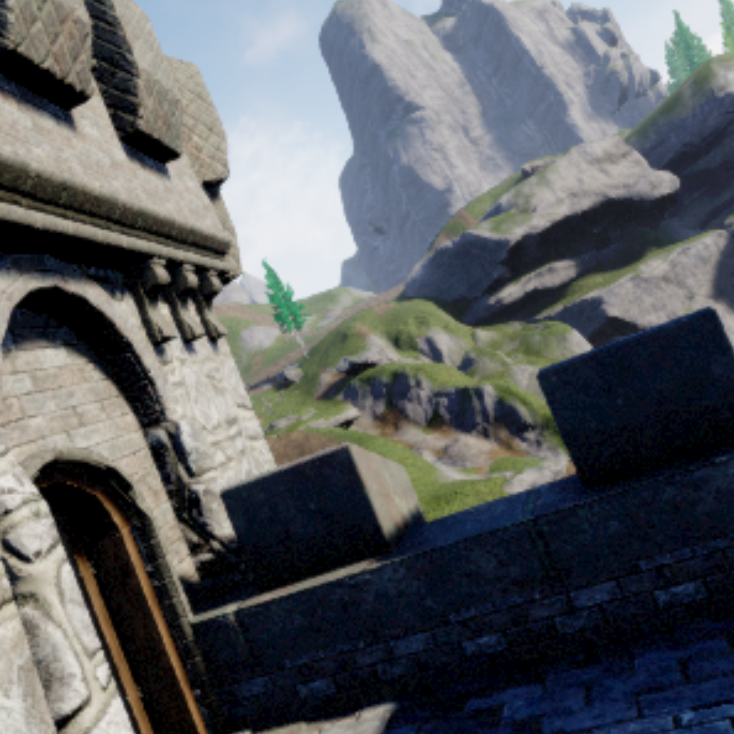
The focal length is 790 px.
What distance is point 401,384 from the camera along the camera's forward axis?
200ft

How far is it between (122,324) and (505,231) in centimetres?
6954

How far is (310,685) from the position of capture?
6840 mm

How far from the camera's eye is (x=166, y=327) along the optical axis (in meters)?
8.23

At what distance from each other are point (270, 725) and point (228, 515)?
1.81 meters

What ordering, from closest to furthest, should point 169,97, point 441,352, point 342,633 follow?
point 342,633 → point 169,97 → point 441,352

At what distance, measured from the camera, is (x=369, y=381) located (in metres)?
64.2

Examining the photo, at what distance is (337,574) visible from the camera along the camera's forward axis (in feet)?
22.2

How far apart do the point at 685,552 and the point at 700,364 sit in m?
1.35

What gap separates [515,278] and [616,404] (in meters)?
71.4

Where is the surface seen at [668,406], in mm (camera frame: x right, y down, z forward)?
(2218, 270, 6089)

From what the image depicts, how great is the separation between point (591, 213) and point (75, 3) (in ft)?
246

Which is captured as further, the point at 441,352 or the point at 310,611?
the point at 441,352

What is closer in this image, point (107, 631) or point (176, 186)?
point (107, 631)

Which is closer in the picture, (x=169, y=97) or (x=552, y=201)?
(x=169, y=97)

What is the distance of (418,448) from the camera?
53741 mm

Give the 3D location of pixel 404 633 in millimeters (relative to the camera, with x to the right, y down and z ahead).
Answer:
(274, 2130, 6566)

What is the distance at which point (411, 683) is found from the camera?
21.7 feet

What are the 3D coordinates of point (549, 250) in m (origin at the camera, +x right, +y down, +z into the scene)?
(17.31, -11.42, 76.86)

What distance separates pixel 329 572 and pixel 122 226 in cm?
377

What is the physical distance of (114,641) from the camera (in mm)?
6967

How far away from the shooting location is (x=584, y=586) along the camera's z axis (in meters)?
6.15

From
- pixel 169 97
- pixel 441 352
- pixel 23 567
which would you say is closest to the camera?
pixel 23 567
